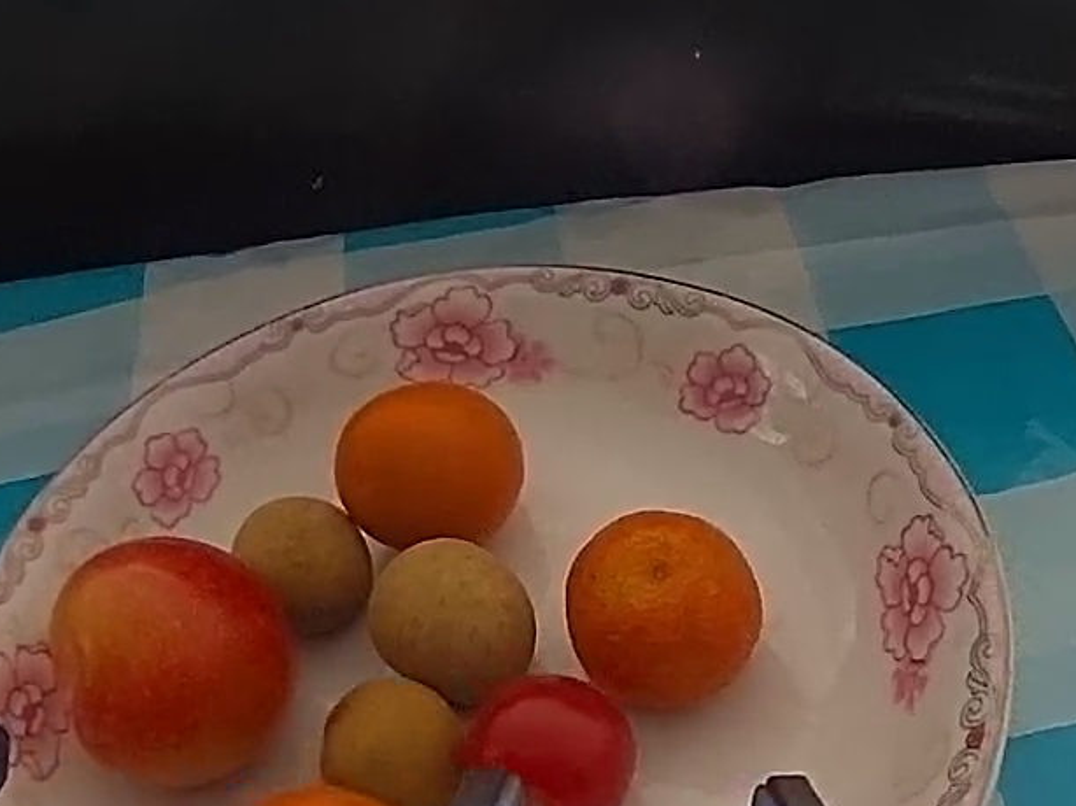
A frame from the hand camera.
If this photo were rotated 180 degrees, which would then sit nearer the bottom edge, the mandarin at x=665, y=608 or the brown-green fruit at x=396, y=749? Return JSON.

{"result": "the mandarin"}

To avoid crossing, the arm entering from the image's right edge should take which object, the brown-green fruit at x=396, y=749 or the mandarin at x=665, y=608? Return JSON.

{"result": "the mandarin"}

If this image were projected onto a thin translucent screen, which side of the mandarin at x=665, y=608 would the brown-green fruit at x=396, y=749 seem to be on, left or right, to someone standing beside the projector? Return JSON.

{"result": "left"}

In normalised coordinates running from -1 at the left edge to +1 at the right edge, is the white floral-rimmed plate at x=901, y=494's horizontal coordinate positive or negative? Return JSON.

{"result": "positive"}

